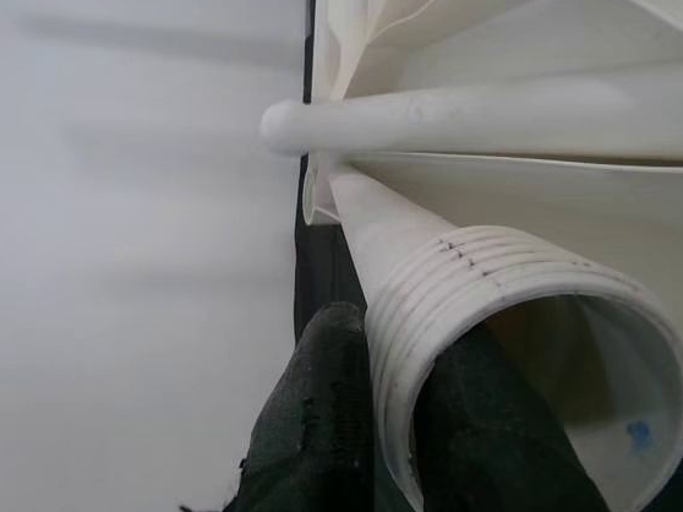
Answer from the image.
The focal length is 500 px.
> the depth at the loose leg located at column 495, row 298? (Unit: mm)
64
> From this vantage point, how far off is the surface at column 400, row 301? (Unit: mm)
72
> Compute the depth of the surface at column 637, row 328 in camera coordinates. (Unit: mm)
72
